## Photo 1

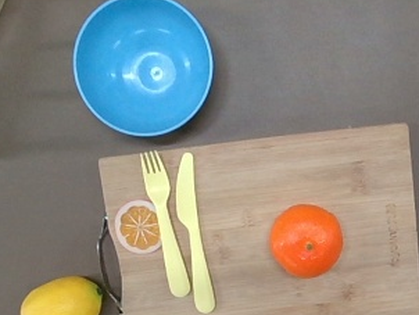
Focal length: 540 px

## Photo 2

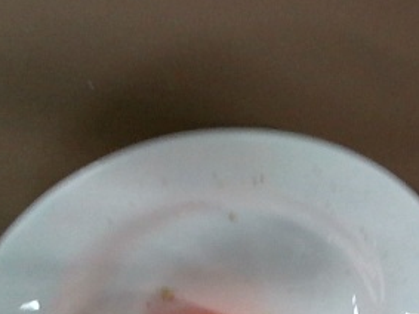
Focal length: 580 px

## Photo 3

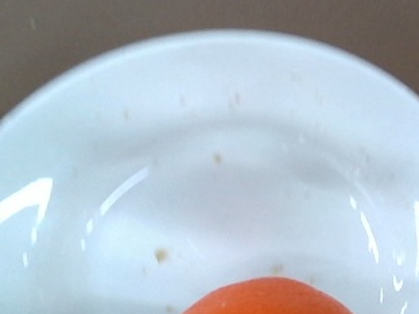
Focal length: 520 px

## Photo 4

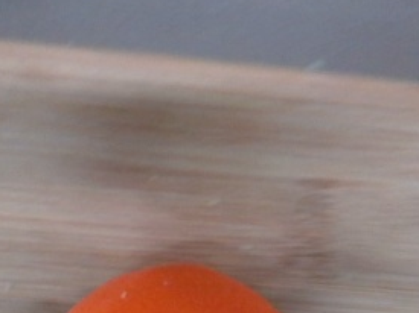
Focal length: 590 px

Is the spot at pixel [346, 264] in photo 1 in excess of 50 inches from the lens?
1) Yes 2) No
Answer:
2) No
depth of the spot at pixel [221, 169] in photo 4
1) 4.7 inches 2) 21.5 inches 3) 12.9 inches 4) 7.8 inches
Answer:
4) 7.8 inches
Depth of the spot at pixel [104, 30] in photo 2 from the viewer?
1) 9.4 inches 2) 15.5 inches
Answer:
1) 9.4 inches
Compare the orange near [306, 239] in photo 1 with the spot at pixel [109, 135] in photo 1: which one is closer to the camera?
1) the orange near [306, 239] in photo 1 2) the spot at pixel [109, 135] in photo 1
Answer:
1) the orange near [306, 239] in photo 1
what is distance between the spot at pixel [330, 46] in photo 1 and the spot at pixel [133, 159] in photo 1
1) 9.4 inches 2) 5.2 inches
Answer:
1) 9.4 inches
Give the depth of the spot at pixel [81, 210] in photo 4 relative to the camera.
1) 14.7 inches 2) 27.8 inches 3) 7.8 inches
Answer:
3) 7.8 inches
